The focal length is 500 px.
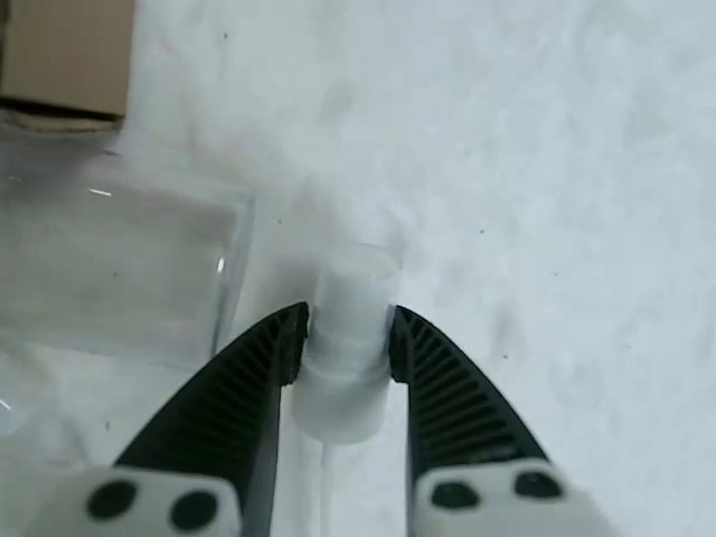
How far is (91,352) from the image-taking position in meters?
0.141

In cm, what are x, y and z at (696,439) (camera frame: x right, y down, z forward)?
(10.1, 5.3, 15.6)

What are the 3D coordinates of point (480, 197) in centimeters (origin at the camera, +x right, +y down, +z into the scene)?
(3.1, -2.0, 14.4)

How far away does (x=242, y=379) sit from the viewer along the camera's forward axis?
4.06 inches

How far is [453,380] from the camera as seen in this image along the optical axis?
0.104 metres

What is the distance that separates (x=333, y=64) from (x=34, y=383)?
120 mm

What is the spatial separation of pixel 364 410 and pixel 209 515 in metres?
0.069

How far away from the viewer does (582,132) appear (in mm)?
142

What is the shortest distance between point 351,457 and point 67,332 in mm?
88

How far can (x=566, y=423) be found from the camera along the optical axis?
0.501 ft

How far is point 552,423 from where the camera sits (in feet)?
0.511

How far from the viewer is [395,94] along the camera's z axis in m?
0.137

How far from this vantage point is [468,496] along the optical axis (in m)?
0.078

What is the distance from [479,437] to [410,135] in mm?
83

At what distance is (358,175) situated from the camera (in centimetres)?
14.0

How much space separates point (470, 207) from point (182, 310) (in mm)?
85

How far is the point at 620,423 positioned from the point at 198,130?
151 mm

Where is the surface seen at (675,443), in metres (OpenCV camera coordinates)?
(0.094, 0.054, 0.156)
